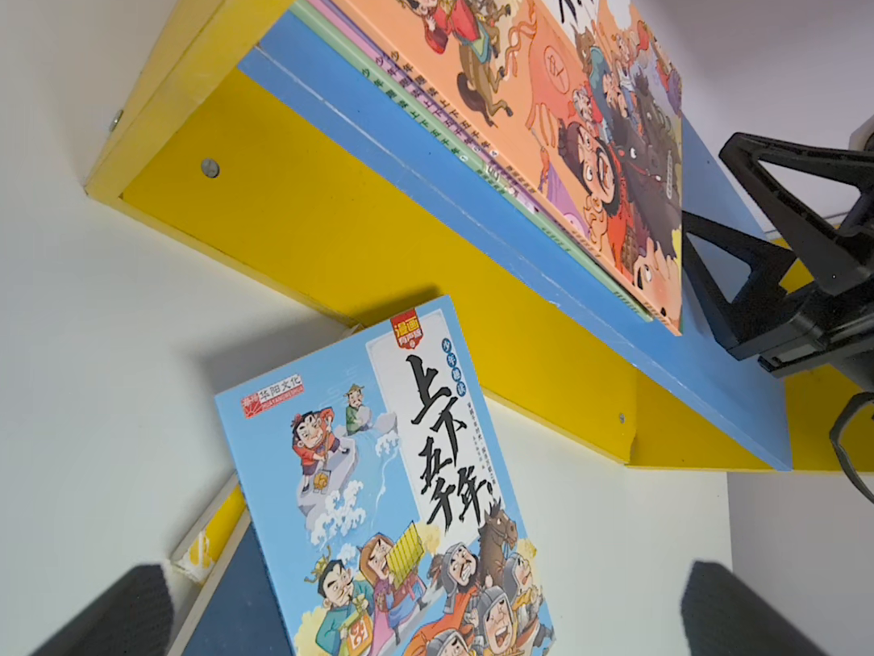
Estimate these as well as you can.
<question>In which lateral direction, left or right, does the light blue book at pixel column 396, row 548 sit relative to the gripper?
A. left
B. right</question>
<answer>A.</answer>
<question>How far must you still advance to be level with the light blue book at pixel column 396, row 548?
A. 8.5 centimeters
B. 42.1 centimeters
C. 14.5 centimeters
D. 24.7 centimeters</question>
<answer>C.</answer>
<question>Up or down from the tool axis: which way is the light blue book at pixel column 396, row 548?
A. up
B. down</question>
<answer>B.</answer>
